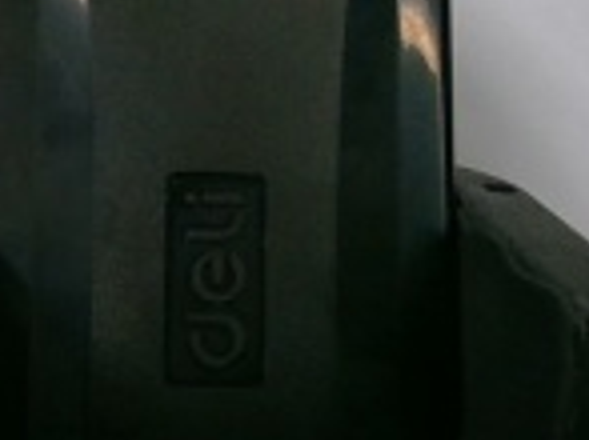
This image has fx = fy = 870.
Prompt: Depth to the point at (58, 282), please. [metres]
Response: That's 0.074 m.

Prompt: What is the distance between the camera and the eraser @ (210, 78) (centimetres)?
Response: It's 7.8 cm away.

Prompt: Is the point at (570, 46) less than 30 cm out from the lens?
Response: Yes.

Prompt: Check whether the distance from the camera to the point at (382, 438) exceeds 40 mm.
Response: Yes.

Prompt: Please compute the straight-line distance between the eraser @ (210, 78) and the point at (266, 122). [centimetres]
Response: Close to 0.6 cm.

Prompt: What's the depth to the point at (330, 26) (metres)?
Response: 0.081 m or so.

